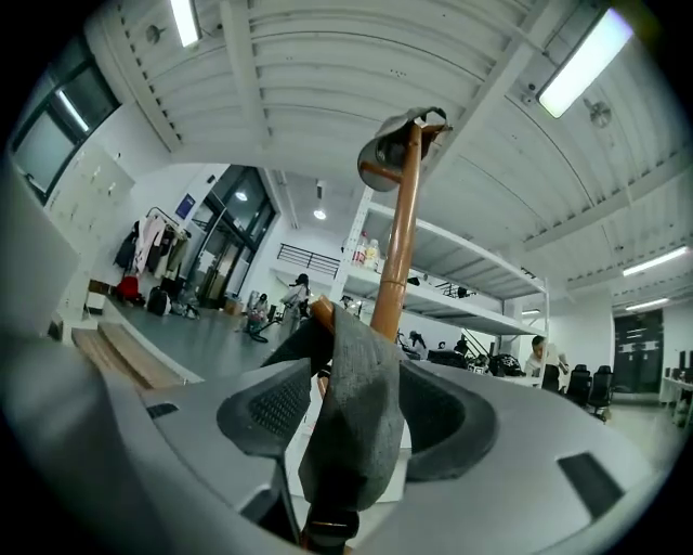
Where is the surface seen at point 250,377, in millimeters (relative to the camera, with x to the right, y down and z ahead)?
(-51, 51, 69)

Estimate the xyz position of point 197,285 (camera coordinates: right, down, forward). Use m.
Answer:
(-3.884, 0.184, 3.298)

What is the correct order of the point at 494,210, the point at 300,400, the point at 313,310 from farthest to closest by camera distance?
the point at 494,210, the point at 313,310, the point at 300,400

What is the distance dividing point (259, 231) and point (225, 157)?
416.3 cm

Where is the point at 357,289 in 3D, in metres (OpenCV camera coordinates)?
(0.061, 0.080, 1.119)

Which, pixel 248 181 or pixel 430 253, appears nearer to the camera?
pixel 430 253

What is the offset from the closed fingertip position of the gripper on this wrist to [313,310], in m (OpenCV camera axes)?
(-0.022, -0.027, 0.022)

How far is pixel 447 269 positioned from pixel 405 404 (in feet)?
4.827

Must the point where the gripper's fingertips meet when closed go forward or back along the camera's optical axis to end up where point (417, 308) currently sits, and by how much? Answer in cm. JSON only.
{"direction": "forward", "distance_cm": 110.7}

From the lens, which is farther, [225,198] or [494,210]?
[225,198]

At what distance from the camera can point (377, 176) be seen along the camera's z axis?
279mm

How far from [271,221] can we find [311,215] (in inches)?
66.42

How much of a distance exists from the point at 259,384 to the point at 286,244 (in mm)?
6436

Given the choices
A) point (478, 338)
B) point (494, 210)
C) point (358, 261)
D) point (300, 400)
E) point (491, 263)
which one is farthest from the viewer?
point (478, 338)

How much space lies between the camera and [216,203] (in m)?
3.092

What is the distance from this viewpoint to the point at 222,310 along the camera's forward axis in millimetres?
4421

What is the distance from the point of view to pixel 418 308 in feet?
3.926

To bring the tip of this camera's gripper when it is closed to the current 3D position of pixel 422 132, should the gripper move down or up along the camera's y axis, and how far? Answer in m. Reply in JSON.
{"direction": "up", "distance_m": 0.395}

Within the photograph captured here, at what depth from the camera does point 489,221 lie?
1.739 meters

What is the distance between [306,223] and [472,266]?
613.8cm

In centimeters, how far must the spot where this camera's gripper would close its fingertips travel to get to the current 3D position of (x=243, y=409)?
6.8

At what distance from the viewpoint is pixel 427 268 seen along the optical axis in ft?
4.633

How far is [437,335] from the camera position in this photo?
13.479 ft

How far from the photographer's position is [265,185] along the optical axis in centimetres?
459.5

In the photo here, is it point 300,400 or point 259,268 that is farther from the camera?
point 259,268

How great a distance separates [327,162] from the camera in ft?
5.191

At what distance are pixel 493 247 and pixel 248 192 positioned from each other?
610.3cm
